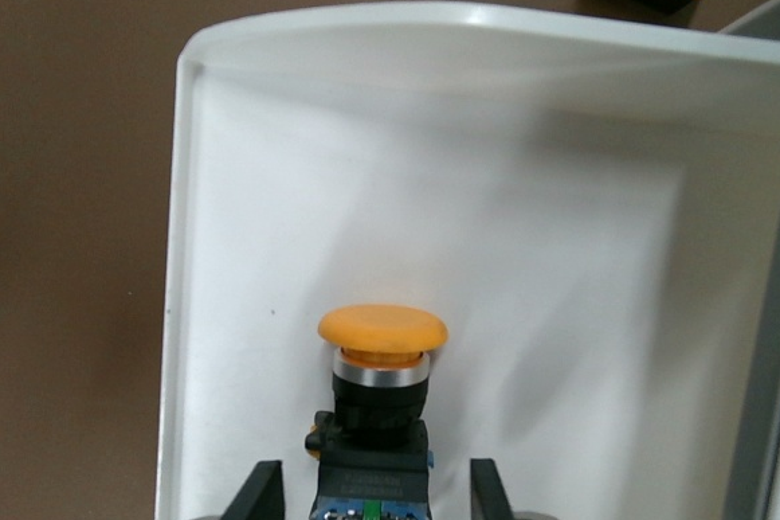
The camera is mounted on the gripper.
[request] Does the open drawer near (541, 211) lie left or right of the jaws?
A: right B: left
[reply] A
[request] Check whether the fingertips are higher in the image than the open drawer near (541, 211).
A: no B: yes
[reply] A
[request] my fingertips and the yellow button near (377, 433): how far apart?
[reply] 0.017 metres
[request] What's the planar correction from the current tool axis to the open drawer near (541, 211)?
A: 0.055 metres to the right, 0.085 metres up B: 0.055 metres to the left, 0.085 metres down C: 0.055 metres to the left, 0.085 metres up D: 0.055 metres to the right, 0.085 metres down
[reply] A
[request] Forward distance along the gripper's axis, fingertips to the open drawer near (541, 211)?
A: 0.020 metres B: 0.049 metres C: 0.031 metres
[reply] A
